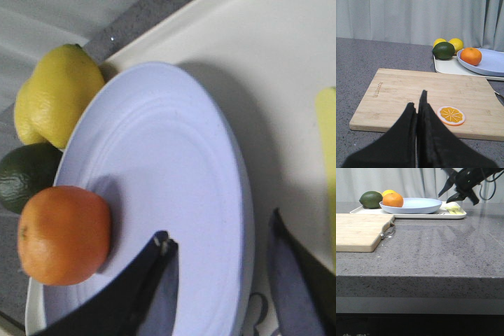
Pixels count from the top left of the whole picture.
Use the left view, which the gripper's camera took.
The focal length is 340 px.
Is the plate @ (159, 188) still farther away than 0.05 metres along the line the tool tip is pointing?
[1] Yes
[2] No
[1]
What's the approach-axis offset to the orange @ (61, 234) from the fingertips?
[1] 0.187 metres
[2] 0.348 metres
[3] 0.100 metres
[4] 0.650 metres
[3]
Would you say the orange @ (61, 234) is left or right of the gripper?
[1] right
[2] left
[2]
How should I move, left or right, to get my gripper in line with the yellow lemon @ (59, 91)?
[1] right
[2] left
[2]
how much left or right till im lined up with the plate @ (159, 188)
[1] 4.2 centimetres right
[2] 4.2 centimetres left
[2]
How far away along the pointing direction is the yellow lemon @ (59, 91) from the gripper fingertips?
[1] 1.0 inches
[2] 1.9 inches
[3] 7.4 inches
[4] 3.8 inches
[3]
